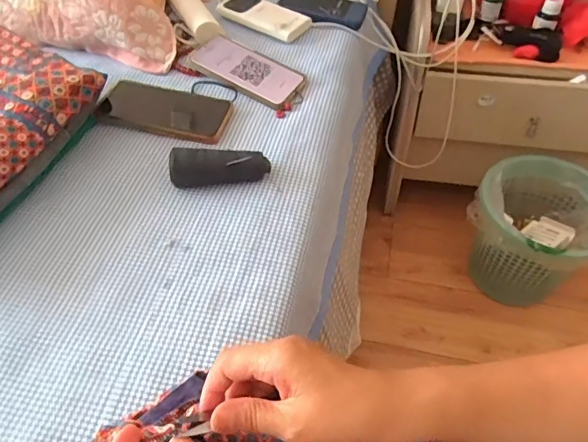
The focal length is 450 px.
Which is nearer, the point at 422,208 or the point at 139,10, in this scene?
the point at 139,10

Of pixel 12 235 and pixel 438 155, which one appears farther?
pixel 438 155

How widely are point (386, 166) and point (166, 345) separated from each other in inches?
31.38

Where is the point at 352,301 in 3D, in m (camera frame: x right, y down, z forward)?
(0.093, 0.127, 0.717)

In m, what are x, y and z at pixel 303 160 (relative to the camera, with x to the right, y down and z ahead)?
(0.011, -0.073, 0.547)

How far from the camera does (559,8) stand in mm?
860

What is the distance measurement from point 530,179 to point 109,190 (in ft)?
2.707

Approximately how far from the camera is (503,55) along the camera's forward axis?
84.6 centimetres

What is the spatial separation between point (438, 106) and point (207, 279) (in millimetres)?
653

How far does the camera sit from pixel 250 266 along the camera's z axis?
1.481ft

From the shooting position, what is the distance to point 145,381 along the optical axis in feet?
1.241

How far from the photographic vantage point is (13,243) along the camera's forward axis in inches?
18.67

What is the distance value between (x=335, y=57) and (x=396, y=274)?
1.752ft

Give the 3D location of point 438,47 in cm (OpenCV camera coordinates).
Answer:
(27.5, -32.9, 85.7)

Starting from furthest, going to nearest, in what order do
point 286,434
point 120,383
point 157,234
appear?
point 157,234, point 120,383, point 286,434

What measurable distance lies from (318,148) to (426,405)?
1.150 ft

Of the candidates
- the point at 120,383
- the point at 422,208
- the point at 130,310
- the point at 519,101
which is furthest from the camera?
the point at 422,208

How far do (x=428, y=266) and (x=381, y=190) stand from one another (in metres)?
0.215

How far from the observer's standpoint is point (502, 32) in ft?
2.891

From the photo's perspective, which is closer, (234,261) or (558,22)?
(234,261)

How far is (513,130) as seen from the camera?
90.7 cm

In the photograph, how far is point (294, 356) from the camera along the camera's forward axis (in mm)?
286

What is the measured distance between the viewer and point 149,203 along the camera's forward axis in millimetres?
503
